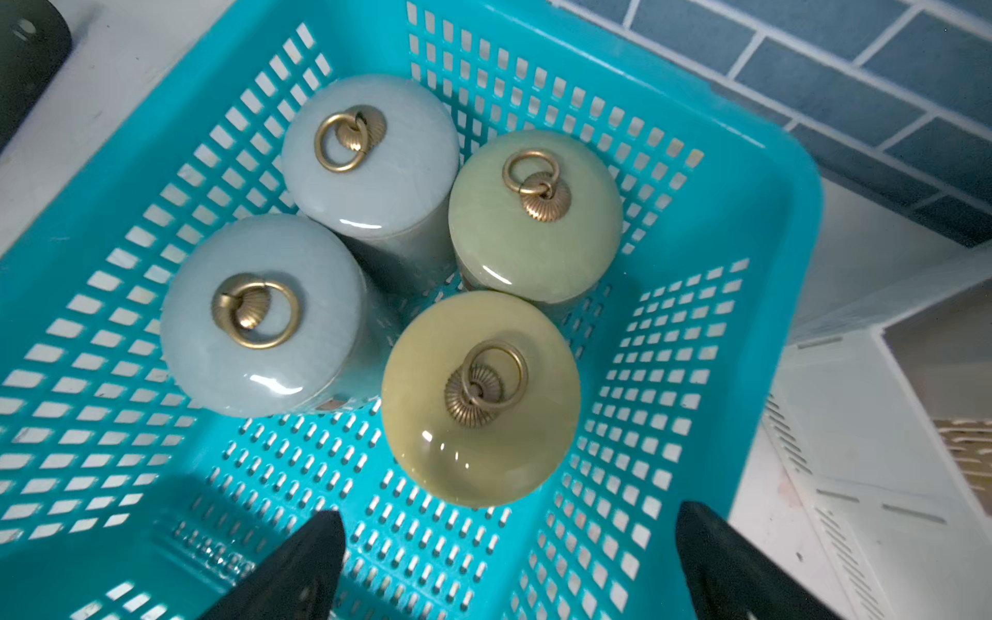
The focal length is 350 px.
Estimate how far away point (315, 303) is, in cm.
13.7
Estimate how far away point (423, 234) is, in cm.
16.9
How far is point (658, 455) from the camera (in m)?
0.150
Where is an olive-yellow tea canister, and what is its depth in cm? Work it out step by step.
Position in the image: (478, 446)
Opposite edges: (384, 375), (577, 423)
Apparent span = sqrt((577 - 384)^2 + (423 - 375)^2) = 199 px
Physical span ≈ 7.8 cm
Distance from the camera = focal length * physical span / apparent span = 350 * 7.8 / 199 = 13.7 cm
